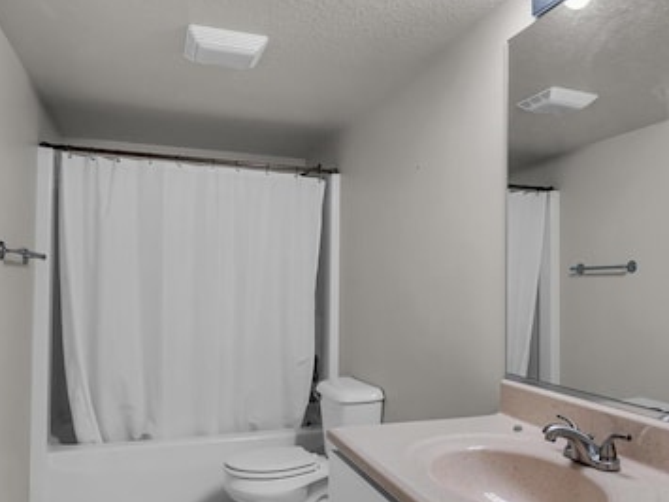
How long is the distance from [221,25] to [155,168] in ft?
4.15

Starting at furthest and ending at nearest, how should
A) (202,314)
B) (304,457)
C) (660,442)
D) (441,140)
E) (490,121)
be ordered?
(202,314), (304,457), (441,140), (490,121), (660,442)

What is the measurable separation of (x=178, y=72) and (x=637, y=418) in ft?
7.67

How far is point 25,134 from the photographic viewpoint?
9.17ft

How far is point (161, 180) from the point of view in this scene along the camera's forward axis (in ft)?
10.9

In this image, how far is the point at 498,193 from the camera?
1870 mm

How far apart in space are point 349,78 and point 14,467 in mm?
2191

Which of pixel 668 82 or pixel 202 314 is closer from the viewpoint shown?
pixel 668 82

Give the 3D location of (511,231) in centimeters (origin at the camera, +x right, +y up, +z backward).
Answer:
(56, 6, -179)

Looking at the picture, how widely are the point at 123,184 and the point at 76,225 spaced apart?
318 millimetres

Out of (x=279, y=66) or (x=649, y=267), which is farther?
(x=279, y=66)

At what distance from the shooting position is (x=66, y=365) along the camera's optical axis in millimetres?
3120

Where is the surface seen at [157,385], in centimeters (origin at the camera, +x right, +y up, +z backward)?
(-94, -73, -321)

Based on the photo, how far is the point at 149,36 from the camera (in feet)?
7.81

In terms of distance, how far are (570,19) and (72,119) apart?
2.83 meters

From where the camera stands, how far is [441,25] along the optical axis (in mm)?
2127

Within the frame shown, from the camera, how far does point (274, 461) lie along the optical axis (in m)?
2.68

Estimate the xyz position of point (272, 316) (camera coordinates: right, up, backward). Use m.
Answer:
(-0.35, -0.39, -3.43)

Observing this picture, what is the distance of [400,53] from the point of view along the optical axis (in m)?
2.38

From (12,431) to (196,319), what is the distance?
1.06m

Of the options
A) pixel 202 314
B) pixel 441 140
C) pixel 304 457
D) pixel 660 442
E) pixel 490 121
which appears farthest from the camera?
pixel 202 314

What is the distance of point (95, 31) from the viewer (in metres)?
2.35

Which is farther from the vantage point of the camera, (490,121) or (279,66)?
(279,66)
